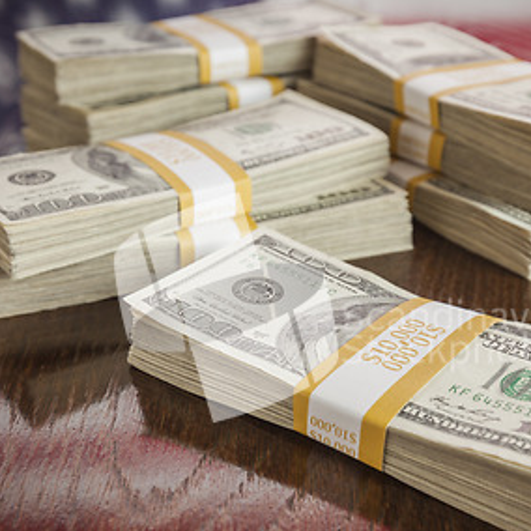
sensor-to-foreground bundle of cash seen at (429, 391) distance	0.35 metres
